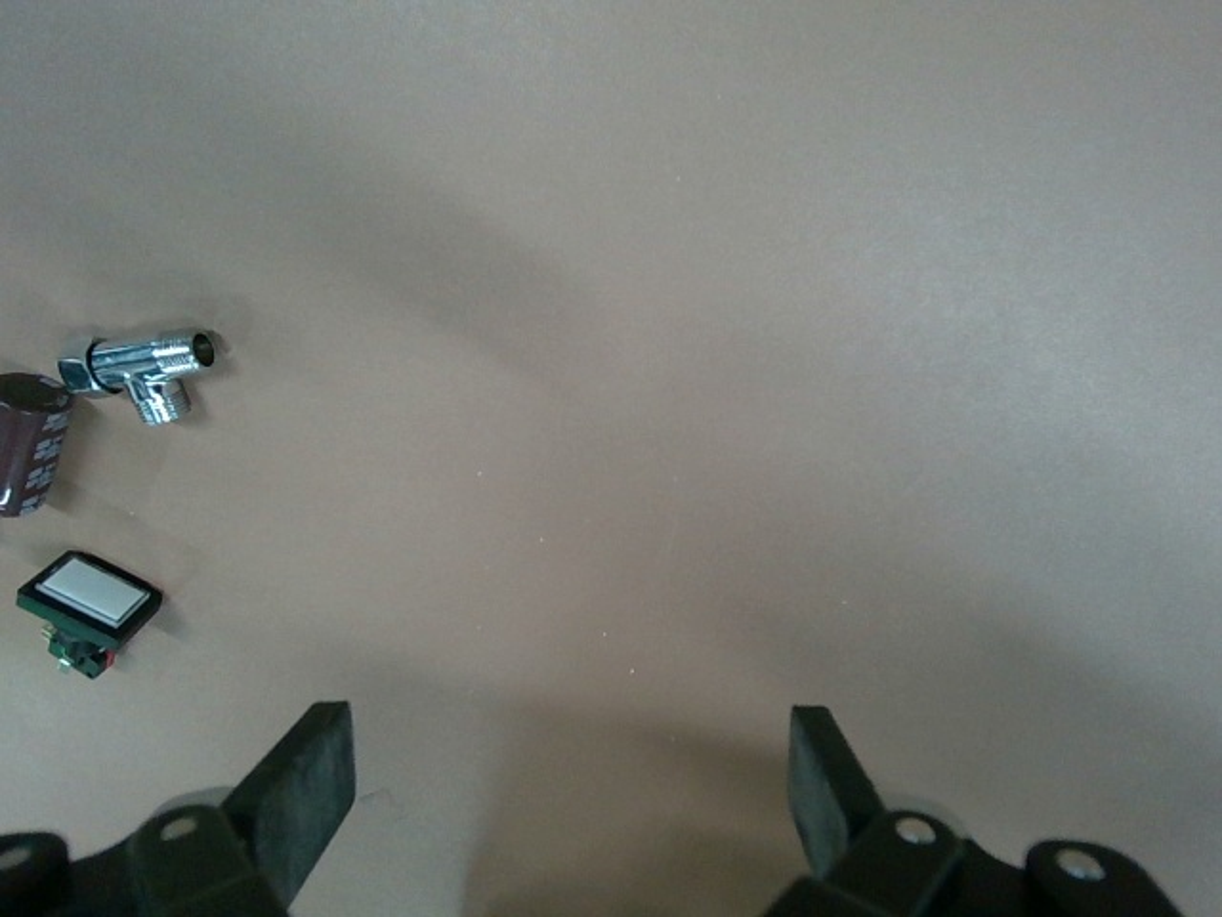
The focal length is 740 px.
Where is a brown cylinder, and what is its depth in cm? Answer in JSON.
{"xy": [29, 446], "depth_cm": 32.0}
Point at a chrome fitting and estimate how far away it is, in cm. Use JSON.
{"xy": [144, 365], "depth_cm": 30.6}
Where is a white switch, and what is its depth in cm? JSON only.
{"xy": [86, 597], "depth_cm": 34.9}
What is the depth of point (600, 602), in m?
0.36
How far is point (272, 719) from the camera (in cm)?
40.3
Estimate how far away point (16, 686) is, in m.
0.40
